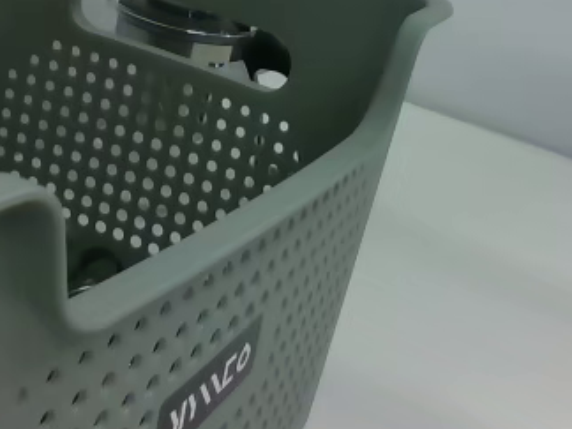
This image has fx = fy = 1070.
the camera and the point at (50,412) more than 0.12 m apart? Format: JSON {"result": true}
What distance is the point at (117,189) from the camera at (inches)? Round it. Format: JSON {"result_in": 20}
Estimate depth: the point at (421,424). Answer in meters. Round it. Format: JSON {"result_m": 0.50}
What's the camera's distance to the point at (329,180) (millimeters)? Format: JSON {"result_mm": 314}
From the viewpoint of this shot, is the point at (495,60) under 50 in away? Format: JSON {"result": true}
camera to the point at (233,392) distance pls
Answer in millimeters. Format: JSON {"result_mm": 318}
